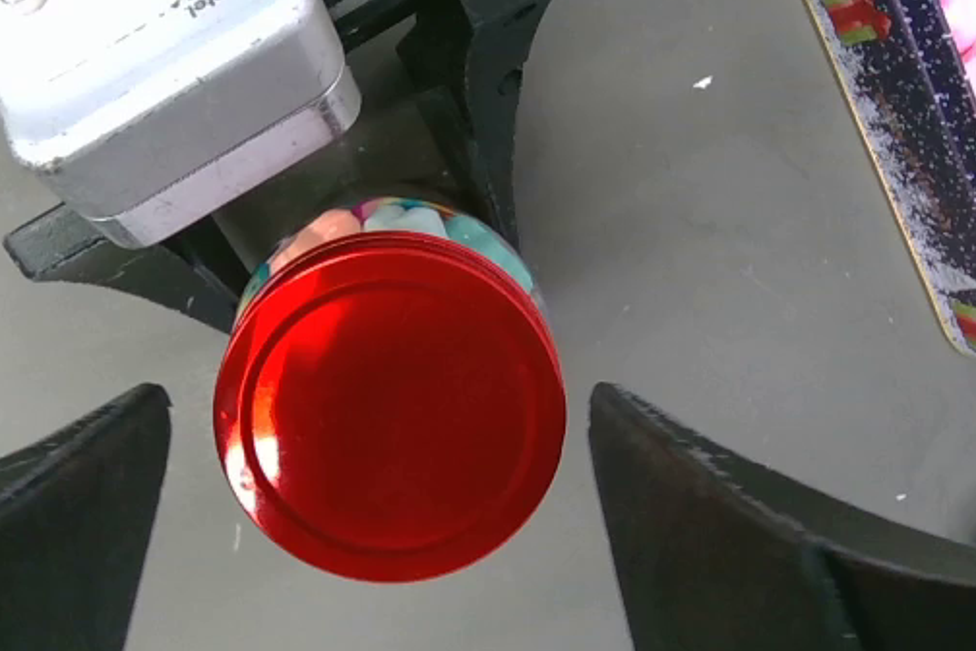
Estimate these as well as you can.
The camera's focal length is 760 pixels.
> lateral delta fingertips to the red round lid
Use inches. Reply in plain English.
Just about 0.1 inches to the right.
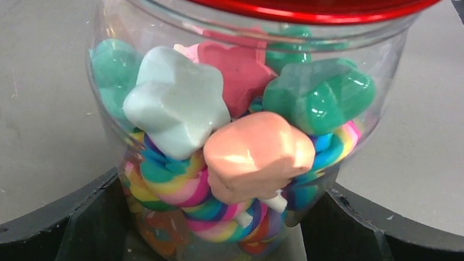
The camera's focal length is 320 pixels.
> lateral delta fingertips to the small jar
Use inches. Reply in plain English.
Just about 0.2 inches to the right.
